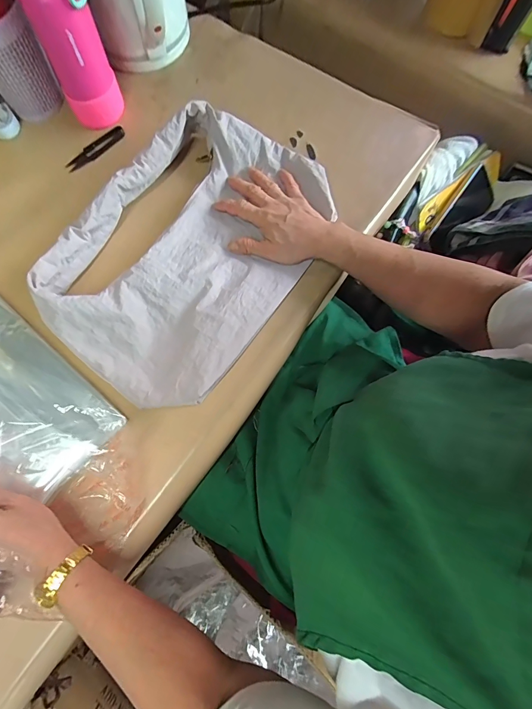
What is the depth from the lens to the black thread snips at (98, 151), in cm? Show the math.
Edges: (67, 169), (123, 130)
Real size parallel to the image plane ≈ 10.3 cm
Size in pixels = √((123 − 67)² + (169 − 130)²) = 68 px
Focal length ≈ 340 px
Distance = focal length × real size / size in pixels = 340 × 10.3 / 68 = 51.5 cm
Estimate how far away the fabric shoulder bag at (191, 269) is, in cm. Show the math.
Edges: (277, 144), (88, 368)
Real size parallel to the image plane ≈ 37.6 cm
Size in pixels = √((277 − 88)² + (368 − 144)²) = 293 px
Distance = focal length × real size / size in pixels = 340 × 37.6 / 293 = 43.6 cm
